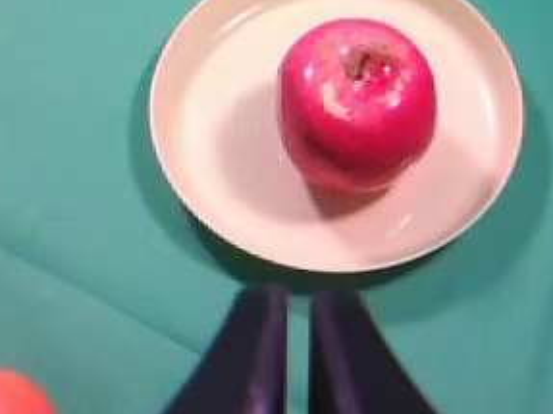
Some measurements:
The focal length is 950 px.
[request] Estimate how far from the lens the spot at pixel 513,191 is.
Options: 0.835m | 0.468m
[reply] 0.468m
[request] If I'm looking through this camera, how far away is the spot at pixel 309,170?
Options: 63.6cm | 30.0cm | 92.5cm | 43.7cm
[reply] 43.7cm
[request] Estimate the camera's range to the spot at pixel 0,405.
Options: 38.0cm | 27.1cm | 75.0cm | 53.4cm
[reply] 38.0cm
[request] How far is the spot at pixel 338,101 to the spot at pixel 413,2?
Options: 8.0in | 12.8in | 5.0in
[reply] 5.0in
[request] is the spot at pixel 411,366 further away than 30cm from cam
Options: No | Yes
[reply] Yes
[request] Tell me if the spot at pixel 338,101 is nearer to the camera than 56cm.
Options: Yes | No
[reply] Yes
